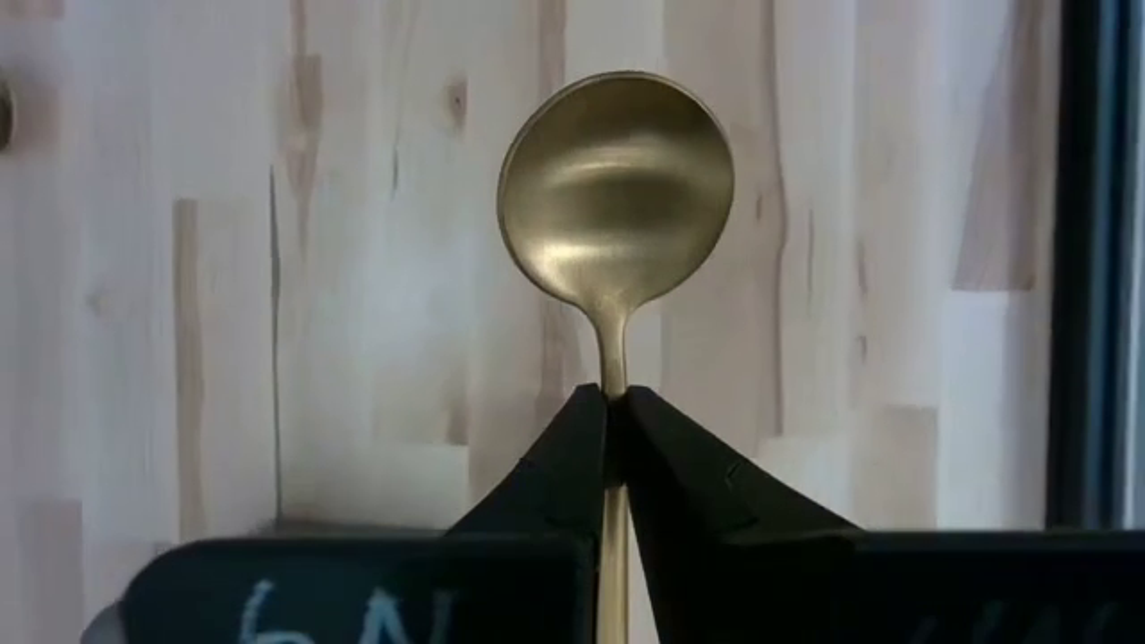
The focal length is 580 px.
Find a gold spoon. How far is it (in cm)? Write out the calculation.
Location: (618, 177)
Endpoints: (552, 293), (679, 86)
Span in the image = √((679 − 552)² + (293 − 86)²) = 243 px
Actual span ≈ 4.0 cm
Distance from the camera = focal length × actual span / span in the image = 580 × 4.0 / 243 = 9.5 cm
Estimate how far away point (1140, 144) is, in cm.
25.1
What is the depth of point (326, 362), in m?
0.261
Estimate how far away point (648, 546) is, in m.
0.086
